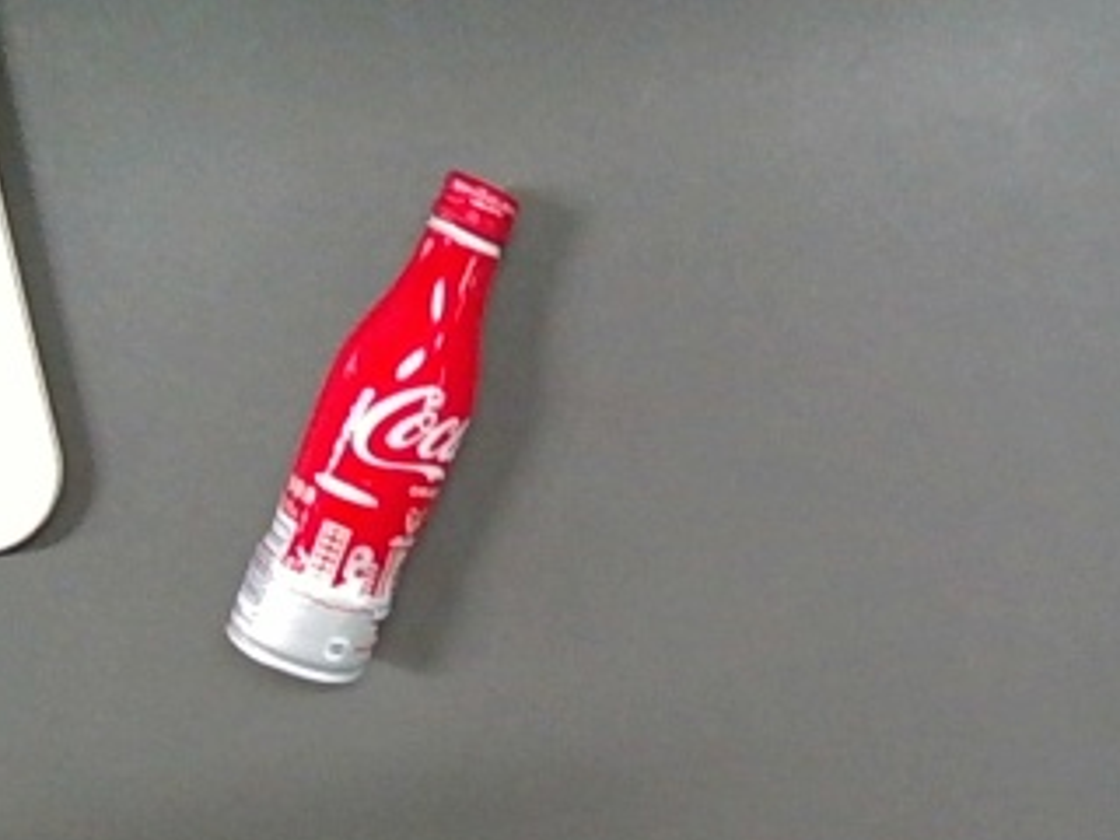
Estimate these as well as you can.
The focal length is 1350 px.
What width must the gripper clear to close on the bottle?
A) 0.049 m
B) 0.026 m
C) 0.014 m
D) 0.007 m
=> A)
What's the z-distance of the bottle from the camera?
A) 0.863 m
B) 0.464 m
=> B)
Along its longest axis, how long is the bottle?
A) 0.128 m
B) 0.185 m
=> B)
